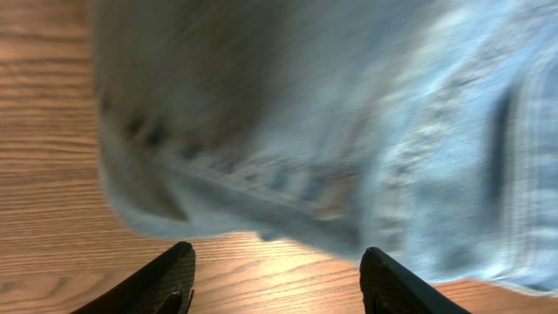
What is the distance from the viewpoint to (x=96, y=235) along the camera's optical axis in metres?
0.185

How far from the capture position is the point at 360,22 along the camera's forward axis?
0.126 m

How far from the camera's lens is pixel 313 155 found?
16.4 cm

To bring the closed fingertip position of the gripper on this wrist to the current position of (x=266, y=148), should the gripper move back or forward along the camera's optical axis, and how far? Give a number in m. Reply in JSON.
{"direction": "forward", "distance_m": 0.062}

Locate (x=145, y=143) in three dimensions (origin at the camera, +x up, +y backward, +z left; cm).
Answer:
(0.8, -15.1, 7.2)

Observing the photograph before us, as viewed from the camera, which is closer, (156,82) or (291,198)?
(156,82)

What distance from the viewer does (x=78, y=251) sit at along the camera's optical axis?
0.626 feet

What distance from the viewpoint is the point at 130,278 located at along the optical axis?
0.221 ft

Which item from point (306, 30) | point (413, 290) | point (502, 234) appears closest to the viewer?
point (413, 290)

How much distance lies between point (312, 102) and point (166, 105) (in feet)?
0.243

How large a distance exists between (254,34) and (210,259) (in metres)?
0.158

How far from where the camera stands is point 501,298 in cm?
27.5

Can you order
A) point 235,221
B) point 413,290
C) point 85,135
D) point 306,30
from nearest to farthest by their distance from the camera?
1. point 413,290
2. point 306,30
3. point 85,135
4. point 235,221

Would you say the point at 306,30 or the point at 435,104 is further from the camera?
the point at 435,104

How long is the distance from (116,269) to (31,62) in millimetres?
146

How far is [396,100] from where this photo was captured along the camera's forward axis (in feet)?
0.499

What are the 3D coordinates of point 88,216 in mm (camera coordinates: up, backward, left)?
(-37, -176, 120)

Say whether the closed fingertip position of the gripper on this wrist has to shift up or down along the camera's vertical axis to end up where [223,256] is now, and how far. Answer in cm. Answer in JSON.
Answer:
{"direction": "down", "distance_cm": 3.9}

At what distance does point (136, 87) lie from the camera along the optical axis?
0.448 feet

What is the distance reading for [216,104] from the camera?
5.62 inches

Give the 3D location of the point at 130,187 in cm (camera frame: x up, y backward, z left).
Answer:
(-1.7, -16.4, 8.7)

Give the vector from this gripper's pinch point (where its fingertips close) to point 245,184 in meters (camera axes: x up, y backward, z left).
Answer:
(0.018, -0.072, 0.019)

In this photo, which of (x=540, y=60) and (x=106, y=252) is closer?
(x=540, y=60)

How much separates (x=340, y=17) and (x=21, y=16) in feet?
0.444

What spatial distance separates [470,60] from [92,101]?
19.2 cm

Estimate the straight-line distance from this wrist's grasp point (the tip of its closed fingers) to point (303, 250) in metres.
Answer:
0.123

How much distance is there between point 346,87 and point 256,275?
0.518 feet
